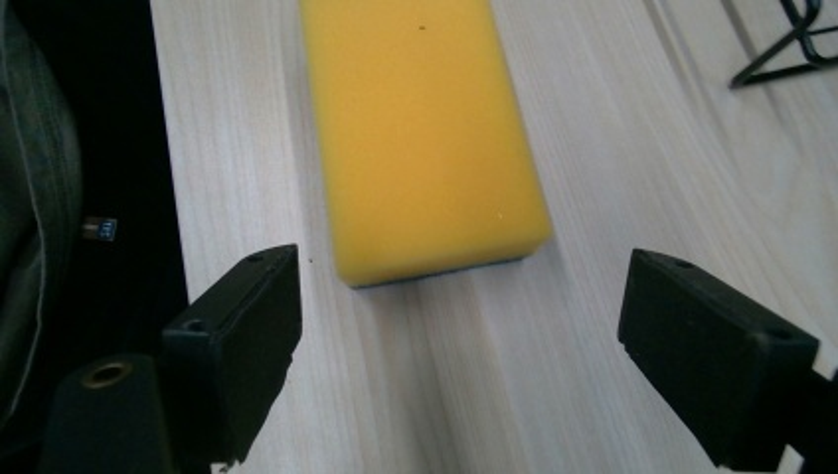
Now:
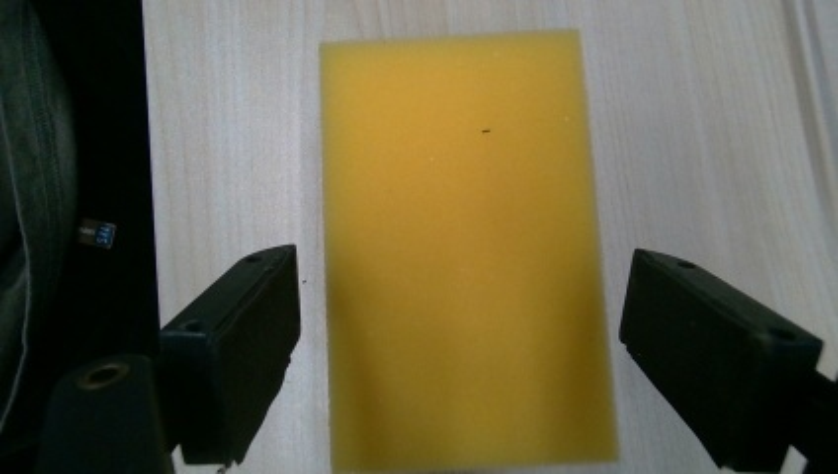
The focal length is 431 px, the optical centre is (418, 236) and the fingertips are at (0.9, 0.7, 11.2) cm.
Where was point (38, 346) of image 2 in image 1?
[50, 324]
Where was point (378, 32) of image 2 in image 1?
out of view
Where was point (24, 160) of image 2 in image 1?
[36, 160]
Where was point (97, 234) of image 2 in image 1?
[100, 228]
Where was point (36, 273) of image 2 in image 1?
[50, 255]
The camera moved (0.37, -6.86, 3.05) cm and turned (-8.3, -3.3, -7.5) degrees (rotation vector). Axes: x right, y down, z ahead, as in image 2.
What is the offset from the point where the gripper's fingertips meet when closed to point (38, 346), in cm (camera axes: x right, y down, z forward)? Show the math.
Same point in image 1: (50, 324)
Lens distortion: small
Without the rotation = (50, 324) rotated by (8.3, 3.3, 7.5) degrees = (91, 214)
Shift in y = 214 − 346 = -132 px
Pixels from centre = 214 − 236 = -22 px
Depth = (focal length × move down − pixels from centre × move ahead) / shift = (431 × (-6.86) − (-22) × 3.05) / (-132) = (-2956.66 − (-67.1)) / (-132) = -2889.56 / (-132) = 21.9 cm
Right of the camera ≈ -19.5 cm
Down from the camera ≈ 5.7 cm
From the fingertips = (right, down, depth) − fingertips = (-19.5, 5.7, 21.9) − (0.9, 0.7, 11.2) = (-20.4, 5.0, 10.7) cm
Between the fingers? no
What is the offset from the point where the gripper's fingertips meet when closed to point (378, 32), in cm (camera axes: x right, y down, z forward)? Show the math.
Same point in image 1: out of view, so can't triangulate
Depth ≈ 14.8 cm
Right of the camera = (x − centre x) × depth / focal length = (378 − 418) × 14.8 / 431 = -1.4 cm
Down from the camera = (y − centre y) × depth / focal length = (32 − 236) × 14.8 / 431 = -7.0 cm
From the fingertips = (right, down, depth) − fingertips = (-1.4, -7.0, 14.8) − (0.9, 0.7, 11.2) = (-2.3, -7.7, 3.6) cm
Between the fingers? no
